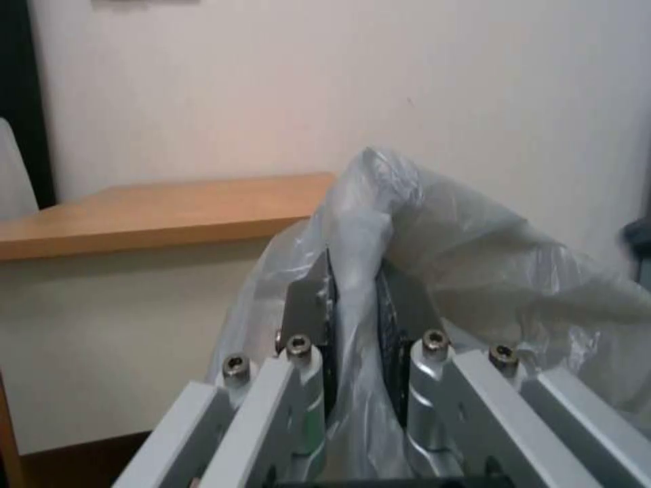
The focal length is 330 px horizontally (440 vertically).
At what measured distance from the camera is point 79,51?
1.767ft

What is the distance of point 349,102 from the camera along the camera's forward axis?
656mm

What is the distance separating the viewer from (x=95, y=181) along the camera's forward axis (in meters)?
0.585

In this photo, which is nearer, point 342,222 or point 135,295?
point 342,222

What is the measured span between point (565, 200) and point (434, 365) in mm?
949

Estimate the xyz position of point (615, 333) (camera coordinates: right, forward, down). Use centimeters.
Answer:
(14.0, 15.9, 3.1)

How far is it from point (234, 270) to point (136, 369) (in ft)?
0.408

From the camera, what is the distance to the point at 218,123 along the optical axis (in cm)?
61.0

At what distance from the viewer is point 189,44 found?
57.0 centimetres

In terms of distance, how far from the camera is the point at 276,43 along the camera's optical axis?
1.970 ft

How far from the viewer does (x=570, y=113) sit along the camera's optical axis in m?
0.775

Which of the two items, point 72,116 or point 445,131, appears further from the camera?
point 445,131

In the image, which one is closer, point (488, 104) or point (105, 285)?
point (105, 285)

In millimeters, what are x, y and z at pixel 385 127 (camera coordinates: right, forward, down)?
(124, 686, -187)

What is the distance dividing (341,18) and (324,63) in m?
0.068

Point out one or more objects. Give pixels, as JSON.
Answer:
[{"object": "table", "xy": [169, 211]}]

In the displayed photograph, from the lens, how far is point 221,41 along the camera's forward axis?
58.0 cm

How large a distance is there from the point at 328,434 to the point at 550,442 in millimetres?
65
